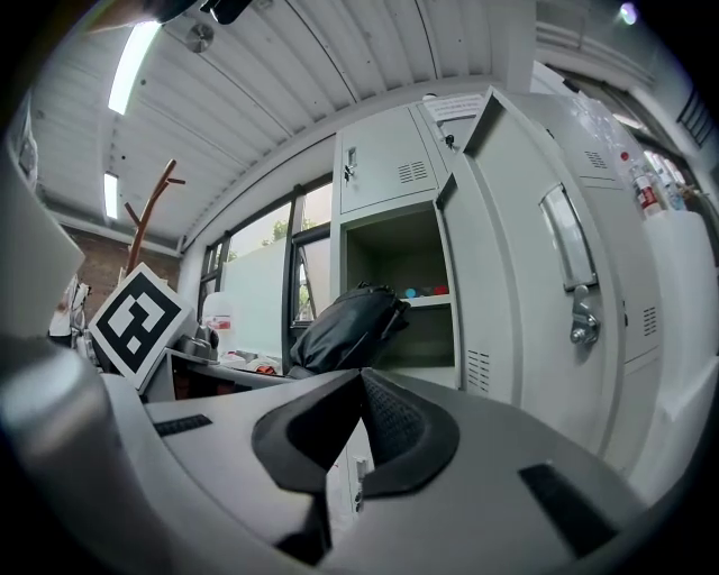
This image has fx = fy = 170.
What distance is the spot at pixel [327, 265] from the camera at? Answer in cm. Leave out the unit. 143.7
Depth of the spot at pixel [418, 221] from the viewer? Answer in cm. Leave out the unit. 46.0
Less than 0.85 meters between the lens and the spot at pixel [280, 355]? no
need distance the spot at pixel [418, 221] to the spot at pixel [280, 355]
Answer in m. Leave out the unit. 1.566
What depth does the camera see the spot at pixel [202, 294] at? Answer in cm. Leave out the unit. 259.5
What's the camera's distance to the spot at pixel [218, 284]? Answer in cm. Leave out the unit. 223.3
